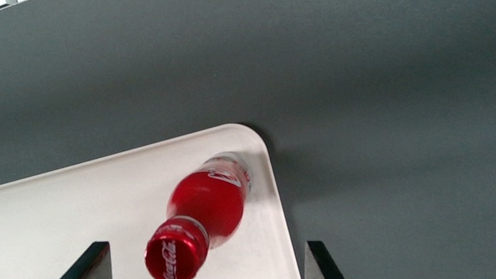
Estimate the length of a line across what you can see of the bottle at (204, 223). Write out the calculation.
Real size ~ 4.7 cm
Endpoints: (171, 194), (224, 241)
Apparent size = sqrt((224 - 171)**2 + (241 - 194)**2) = 71 px
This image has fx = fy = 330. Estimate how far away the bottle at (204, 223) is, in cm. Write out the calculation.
Depth = focal length * real size / apparent size = 330 * 4.7 / 71 = 21.8 cm
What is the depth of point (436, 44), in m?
0.30
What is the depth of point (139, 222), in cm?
34.4
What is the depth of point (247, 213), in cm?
32.9
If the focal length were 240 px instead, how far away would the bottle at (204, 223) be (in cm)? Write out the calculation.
Depth = focal length * real size / apparent size = 240 * 4.7 / 71 = 15.9 cm
